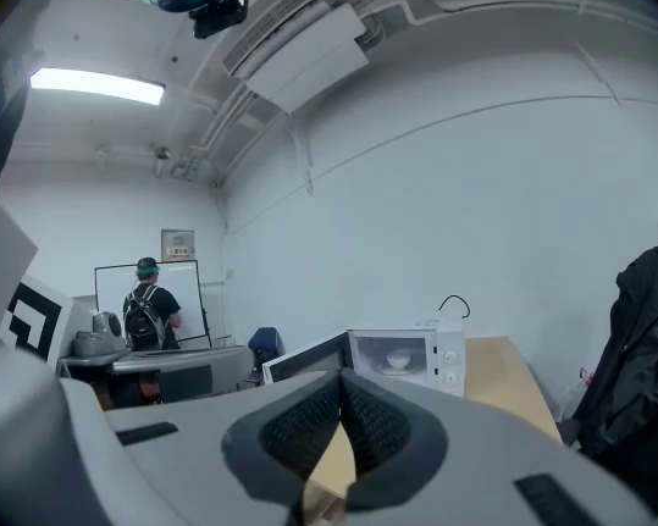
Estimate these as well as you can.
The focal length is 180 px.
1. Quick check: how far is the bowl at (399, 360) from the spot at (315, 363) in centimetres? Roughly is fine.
About 33 centimetres.
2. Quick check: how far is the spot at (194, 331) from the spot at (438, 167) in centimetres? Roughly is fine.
About 254 centimetres.
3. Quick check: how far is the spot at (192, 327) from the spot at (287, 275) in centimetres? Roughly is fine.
About 121 centimetres.
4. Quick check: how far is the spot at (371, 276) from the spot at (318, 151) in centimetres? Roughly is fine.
About 115 centimetres.
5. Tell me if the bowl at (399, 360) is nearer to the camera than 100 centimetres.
Yes.
